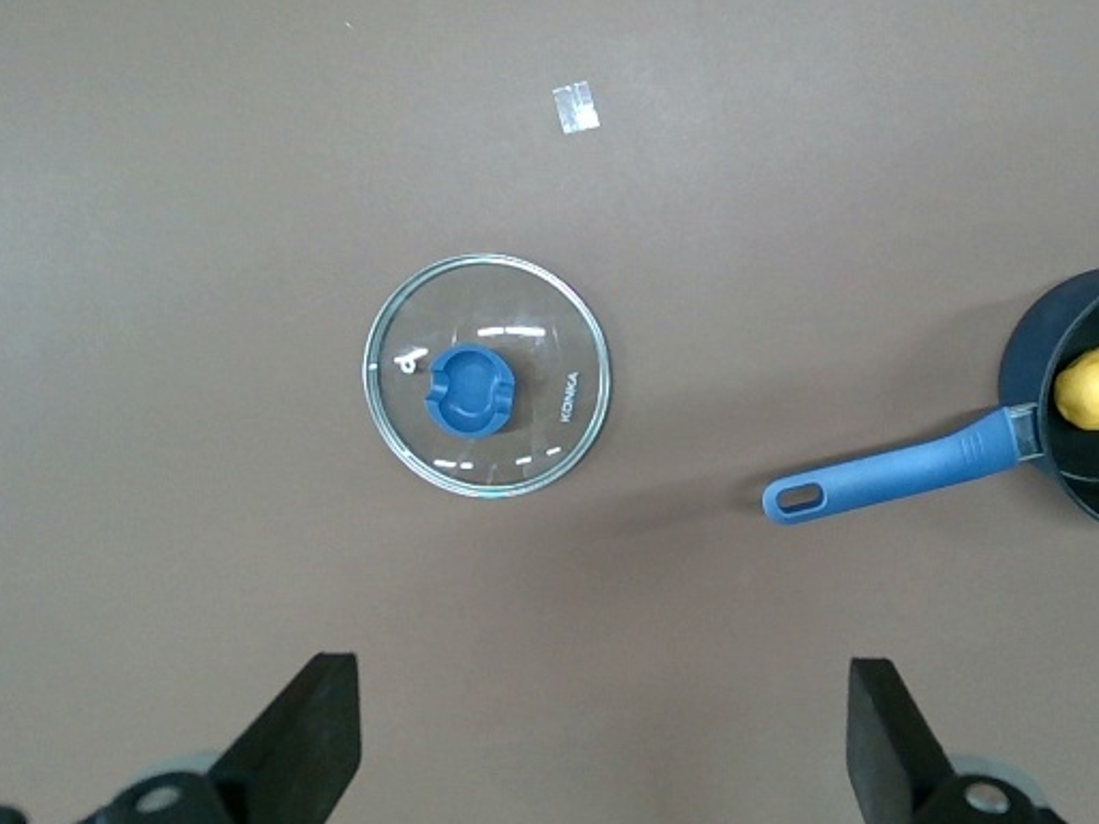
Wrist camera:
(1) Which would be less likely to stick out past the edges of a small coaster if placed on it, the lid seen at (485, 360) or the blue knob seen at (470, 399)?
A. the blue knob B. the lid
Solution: A
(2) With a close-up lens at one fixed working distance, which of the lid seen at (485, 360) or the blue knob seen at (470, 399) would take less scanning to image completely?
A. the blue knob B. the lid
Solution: A
